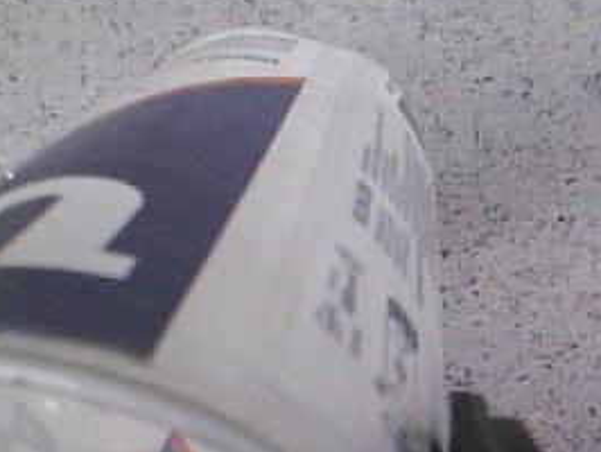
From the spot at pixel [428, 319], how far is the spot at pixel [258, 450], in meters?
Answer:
roughly 0.053 meters
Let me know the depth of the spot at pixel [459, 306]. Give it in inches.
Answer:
roughly 12.3 inches
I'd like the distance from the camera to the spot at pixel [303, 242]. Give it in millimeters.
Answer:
roughly 118 millimeters
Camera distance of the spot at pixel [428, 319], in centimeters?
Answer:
roughly 13.7 centimeters
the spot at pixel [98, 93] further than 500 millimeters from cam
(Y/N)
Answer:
N
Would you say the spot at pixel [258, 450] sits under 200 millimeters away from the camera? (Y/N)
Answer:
Y
